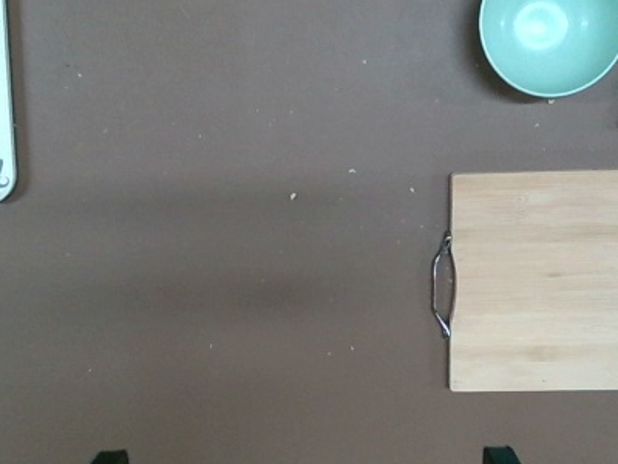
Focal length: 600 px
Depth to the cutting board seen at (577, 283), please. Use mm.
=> About 597 millimetres.
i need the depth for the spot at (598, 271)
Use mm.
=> I'd say 592 millimetres.
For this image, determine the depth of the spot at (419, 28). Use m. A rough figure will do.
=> The camera is 0.57 metres from the spot at (419, 28).
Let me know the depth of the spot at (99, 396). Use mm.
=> About 694 millimetres from the camera.
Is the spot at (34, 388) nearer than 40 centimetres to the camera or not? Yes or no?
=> No
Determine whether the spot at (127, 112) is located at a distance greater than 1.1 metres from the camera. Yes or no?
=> No
